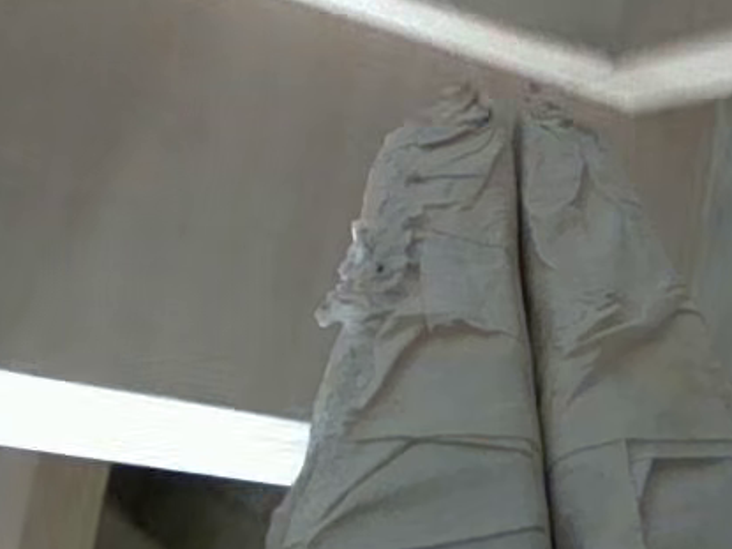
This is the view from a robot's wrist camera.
estimated depth of pixel (x=290, y=359): 8.2in
distance from pixel (x=321, y=184) to pixel (x=25, y=403): 2.6in
pixel (x=187, y=173) distance to camera: 8.0in
depth reading for pixel (x=30, y=281): 7.7in
pixel (x=187, y=149) distance from lens: 8.0in
pixel (x=321, y=184) distance to camera: 8.3in
distance camera to pixel (x=646, y=60): 8.1in
camera depth of pixel (x=25, y=403): 7.9in
